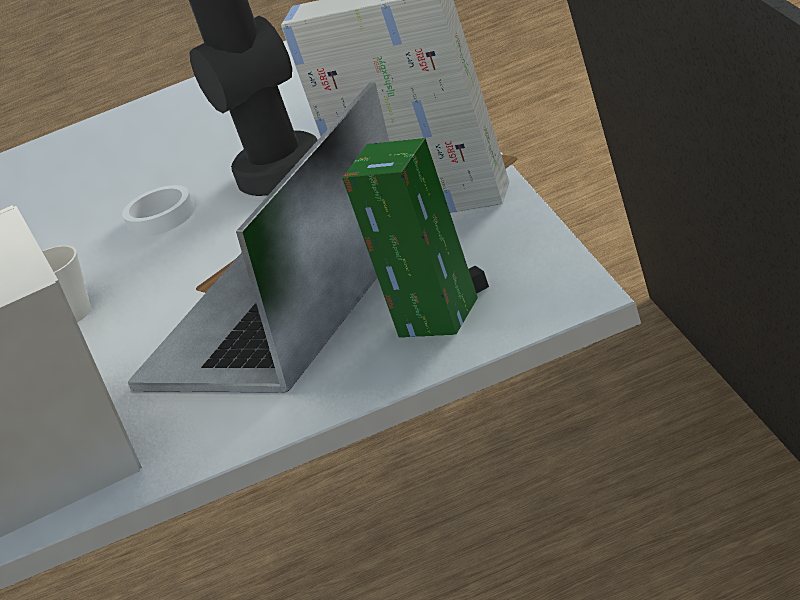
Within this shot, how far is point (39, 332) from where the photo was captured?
6.498 feet

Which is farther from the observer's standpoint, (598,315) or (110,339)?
(110,339)

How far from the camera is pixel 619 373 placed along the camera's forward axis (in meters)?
3.267

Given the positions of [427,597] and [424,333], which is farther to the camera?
[427,597]

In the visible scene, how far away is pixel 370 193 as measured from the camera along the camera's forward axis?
2.059 meters

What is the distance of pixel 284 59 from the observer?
2530 millimetres

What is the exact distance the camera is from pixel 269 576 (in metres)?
3.070

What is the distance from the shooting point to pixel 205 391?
2.180 meters

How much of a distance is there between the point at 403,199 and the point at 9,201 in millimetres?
976

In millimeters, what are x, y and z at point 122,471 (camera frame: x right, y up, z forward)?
(-295, -183, 2073)

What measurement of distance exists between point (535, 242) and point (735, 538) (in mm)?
763

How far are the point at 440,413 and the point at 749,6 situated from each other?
3.918 ft

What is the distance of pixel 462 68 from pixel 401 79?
7.4 centimetres

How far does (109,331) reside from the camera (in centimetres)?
238.4

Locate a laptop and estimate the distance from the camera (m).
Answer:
[286, 273], 2.103 m

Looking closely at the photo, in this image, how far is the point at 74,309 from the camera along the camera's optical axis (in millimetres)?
2422

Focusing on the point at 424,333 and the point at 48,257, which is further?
the point at 48,257

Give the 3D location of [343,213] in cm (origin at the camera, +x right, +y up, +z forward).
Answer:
(-6.4, 9.8, 220.6)
